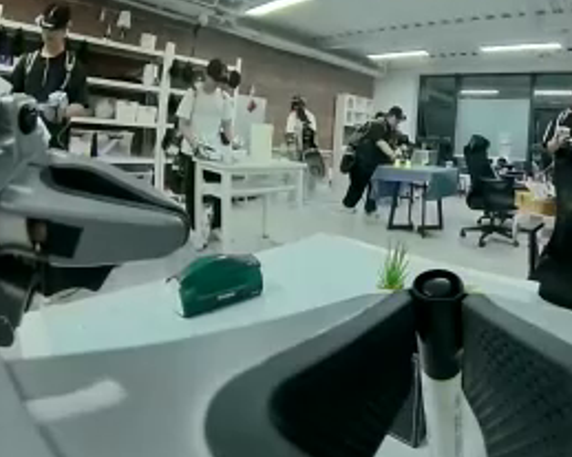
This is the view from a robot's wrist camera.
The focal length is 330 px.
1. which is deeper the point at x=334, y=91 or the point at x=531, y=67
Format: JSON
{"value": "point at x=334, y=91"}
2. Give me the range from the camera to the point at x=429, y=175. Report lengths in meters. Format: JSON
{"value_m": 3.00}
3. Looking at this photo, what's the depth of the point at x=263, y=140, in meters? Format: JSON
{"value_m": 2.83}
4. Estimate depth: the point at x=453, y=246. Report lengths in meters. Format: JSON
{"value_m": 2.98}
